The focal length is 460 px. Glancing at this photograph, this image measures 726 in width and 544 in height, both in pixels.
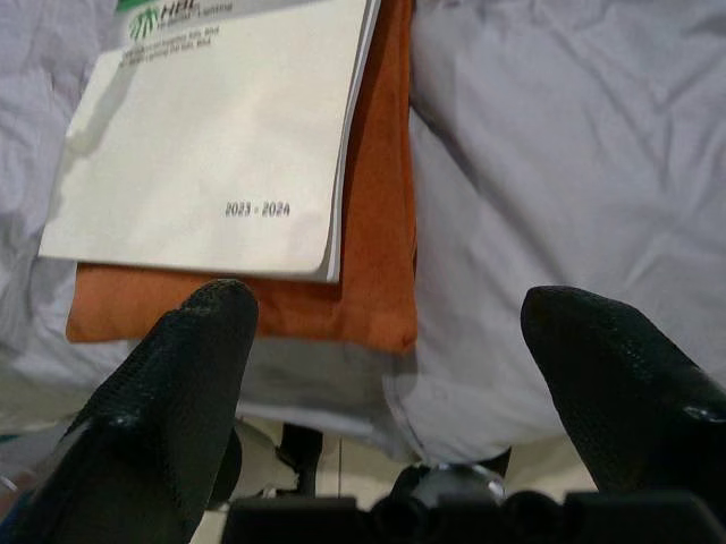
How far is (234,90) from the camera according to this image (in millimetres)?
246

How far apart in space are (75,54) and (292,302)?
16.73 inches

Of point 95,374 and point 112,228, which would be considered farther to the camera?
point 95,374

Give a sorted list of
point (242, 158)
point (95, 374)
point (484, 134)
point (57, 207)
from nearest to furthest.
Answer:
point (242, 158) < point (484, 134) < point (57, 207) < point (95, 374)

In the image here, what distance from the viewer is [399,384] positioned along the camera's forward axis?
1.021 feet

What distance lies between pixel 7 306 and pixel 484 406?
0.424 metres

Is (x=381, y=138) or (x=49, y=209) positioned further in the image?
(x=49, y=209)

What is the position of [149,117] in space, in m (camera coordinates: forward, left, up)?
(0.273, 0.129, 0.092)

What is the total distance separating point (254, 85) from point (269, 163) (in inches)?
1.91

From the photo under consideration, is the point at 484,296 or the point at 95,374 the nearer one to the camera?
the point at 484,296

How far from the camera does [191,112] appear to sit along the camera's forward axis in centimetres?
25.7

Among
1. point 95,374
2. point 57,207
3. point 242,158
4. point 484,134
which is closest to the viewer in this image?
point 242,158

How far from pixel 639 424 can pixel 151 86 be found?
304 mm

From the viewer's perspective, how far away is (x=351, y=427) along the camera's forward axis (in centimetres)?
44.1

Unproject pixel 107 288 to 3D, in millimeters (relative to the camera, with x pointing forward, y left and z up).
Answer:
(280, 157, -11)

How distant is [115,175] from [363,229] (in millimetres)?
159

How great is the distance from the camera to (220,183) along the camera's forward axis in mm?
235

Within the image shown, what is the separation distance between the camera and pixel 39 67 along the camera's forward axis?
482 millimetres

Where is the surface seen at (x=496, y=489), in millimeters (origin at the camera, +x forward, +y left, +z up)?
(367, -105, -175)

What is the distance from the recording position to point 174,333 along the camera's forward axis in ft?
0.241

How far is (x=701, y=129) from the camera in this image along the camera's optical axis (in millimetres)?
232

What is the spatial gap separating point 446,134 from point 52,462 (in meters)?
0.256

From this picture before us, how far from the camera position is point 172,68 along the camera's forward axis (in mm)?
274
